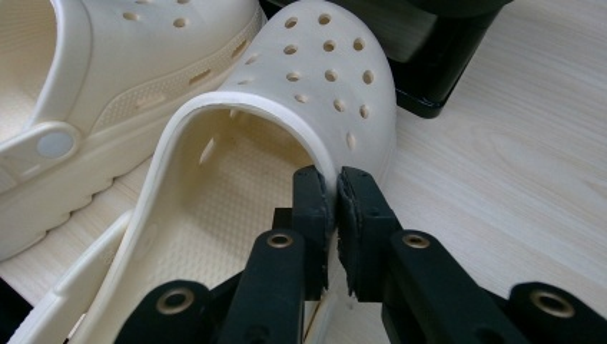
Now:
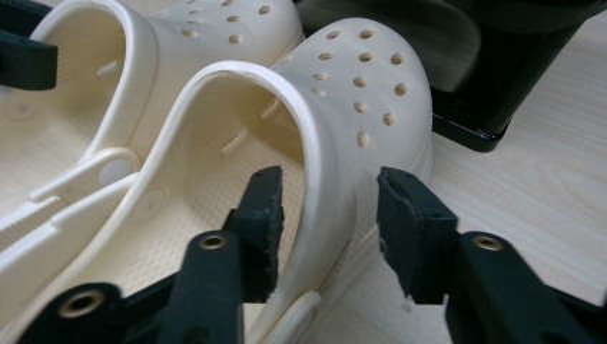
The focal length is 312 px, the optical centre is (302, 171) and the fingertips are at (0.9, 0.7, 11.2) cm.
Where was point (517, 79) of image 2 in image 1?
[453, 54]
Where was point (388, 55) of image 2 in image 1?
[350, 40]
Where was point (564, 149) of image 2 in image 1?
[497, 115]
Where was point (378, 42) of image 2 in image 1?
[338, 27]
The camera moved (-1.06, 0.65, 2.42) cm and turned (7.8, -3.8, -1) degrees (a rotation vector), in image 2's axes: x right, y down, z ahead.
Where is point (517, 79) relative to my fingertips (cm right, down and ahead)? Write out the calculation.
Same point in image 1: (453, 54)
Lens distortion: small
Without the rotation = (453, 54) rotated by (-7.8, 3.8, 1) degrees = (474, 100)
Shift in x = 474 − 517 = -43 px
Pixels from centre = 474 − 302 = 172 px
Depth = (focal length × move right − pixels from centre × move ahead) / shift = (312 × (-1.06) − 172 × 2.42) / (-43) = (-330.72 − 416.24) / (-43) = -746.96 / (-43) = 17.4 cm
Right of the camera = (x − centre x) × depth / focal length = (517 − 302) × 17.4 / 312 = 12.0 cm
Down from the camera = (y − centre y) × depth / focal length = (79 − 171) × 17.4 / 312 = -5.1 cm
Offset = (right, down, depth) − fingertips = (12.0, -5.1, 17.4) − (0.9, 0.7, 11.2) = (11.1, -5.8, 6.2) cm
Is that point where the fingertips would close? no
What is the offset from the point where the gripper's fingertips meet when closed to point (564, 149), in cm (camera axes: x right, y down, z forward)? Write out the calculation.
Same point in image 1: (497, 115)
Lens distortion: small
Without the rotation = (497, 115) rotated by (-7.8, 3.8, 1) degrees = (525, 160)
Shift in x = 525 − 564 = -39 px
Pixels from centre = 525 − 302 = 223 px
Depth = (focal length × move right − pixels from centre × move ahead) / shift = (312 × (-1.06) − 223 × 2.42) / (-39) = (-330.72 − 539.66) / (-39) = -870.38 / (-39) = 22.3 cm
Right of the camera ≈ 18.9 cm
Down from the camera ≈ -1.6 cm
Offset = (right, down, depth) − fingertips = (18.9, -1.6, 22.3) − (0.9, 0.7, 11.2) = (18.0, -2.3, 11.1) cm
Is that point where the fingertips would close? no
